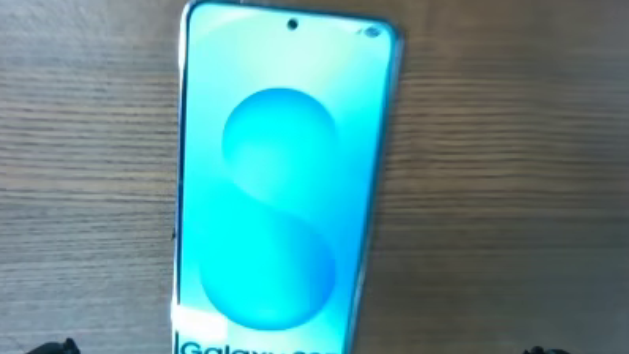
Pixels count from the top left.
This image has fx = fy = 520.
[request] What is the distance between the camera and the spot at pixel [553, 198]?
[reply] approx. 19.5 centimeters
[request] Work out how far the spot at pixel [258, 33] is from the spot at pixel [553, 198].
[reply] approx. 12.5 centimeters
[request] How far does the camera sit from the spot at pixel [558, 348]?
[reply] approx. 21.7 centimeters
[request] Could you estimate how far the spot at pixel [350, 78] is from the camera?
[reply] approx. 16.8 centimeters
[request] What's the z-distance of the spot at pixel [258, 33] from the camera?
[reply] approx. 16.4 centimeters
